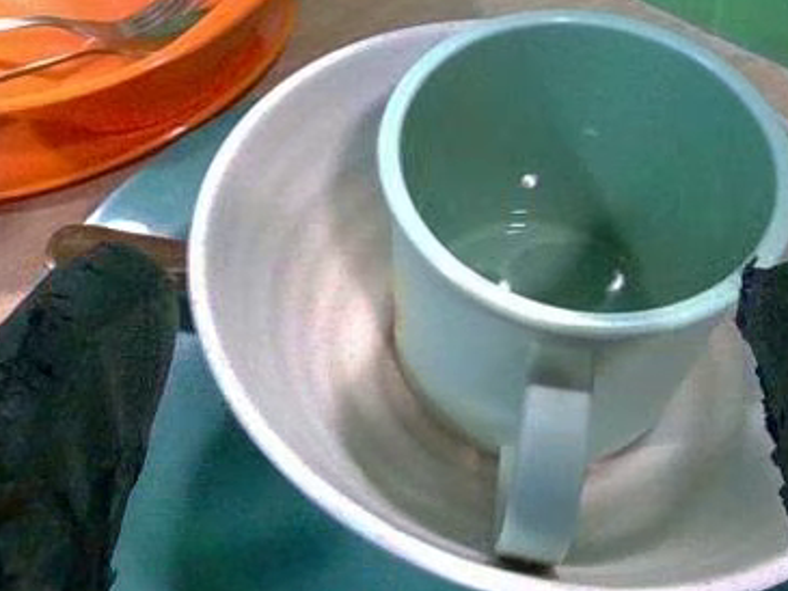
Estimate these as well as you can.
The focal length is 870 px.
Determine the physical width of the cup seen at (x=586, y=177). around 7.7cm
